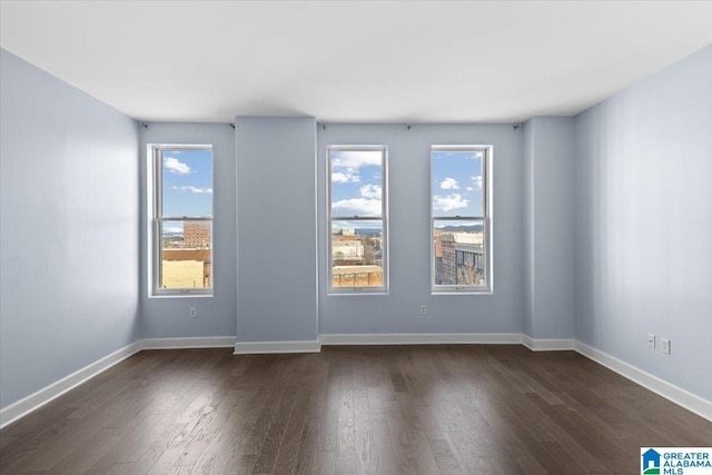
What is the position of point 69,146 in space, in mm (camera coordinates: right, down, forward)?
(-2612, -832, 3867)

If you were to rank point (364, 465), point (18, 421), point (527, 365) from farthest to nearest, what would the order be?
point (527, 365)
point (18, 421)
point (364, 465)

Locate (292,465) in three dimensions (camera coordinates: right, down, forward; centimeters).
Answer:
(-38, 135, 250)

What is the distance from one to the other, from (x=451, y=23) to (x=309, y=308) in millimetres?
3370

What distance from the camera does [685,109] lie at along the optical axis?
3375mm

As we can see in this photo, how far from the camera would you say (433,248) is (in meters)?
5.43

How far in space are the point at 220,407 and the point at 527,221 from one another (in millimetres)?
3997

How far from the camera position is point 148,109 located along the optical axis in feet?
15.3

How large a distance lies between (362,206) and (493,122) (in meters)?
1.96

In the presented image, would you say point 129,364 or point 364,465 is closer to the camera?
point 364,465

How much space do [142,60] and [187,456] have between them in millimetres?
2910

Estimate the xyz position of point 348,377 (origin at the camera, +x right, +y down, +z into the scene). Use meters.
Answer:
(-0.07, 1.34, 4.07)

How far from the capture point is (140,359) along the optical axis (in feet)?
15.5

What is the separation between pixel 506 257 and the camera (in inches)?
212

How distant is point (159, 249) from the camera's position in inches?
211

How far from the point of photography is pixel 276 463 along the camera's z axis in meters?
2.53

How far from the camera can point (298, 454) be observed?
8.64 ft

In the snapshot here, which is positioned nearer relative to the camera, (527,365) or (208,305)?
(527,365)

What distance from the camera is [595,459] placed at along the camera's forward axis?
2.53 metres

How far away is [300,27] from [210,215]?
3.16m

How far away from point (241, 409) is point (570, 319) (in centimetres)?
387

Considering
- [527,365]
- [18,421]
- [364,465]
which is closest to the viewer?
[364,465]

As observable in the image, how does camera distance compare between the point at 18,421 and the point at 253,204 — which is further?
the point at 253,204
